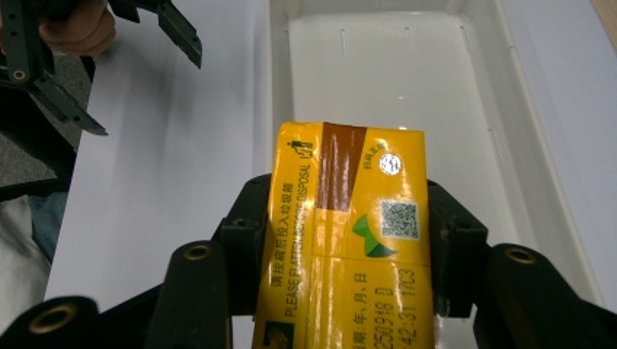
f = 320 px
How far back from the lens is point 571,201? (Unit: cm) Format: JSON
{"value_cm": 25.7}
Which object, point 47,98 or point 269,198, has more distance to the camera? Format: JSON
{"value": "point 47,98"}
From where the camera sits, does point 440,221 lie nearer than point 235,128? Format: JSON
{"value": true}
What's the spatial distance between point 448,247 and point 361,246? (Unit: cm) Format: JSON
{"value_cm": 2.0}
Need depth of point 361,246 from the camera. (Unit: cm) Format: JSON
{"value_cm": 7.8}
